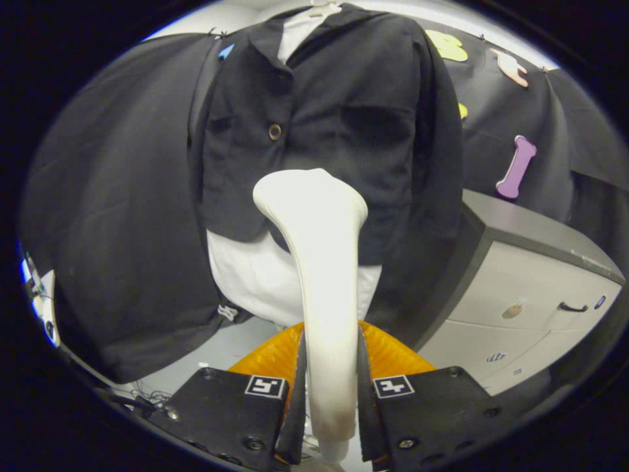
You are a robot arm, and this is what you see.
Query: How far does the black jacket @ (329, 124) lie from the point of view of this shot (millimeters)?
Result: about 224 millimeters
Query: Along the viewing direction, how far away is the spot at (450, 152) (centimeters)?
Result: about 21.7 centimeters
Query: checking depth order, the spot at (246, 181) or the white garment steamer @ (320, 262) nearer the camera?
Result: the white garment steamer @ (320, 262)
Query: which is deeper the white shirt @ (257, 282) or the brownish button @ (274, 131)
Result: the white shirt
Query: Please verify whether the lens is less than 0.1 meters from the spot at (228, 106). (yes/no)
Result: no
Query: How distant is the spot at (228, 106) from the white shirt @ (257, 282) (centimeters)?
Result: about 32.4 centimeters
